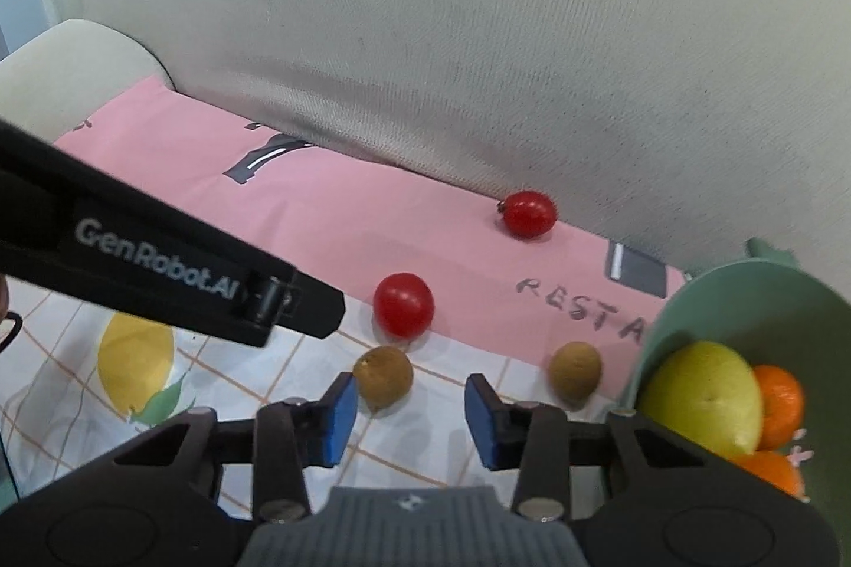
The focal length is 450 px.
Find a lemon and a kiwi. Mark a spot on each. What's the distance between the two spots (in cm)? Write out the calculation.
Lemon: at (701, 406), depth ≈ 13.7 cm
Kiwi: at (383, 376), depth ≈ 18.2 cm
Gap in the image plane ≈ 12.0 cm
Depth gap = 18.2 - 13.7 = 4.5 cm
Distance = √(gap in the image plane² + depth gap²) = √(12.0² + 4.5²) = 12.8 cm
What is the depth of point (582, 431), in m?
0.086
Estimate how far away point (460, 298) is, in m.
0.223
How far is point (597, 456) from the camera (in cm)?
8.2
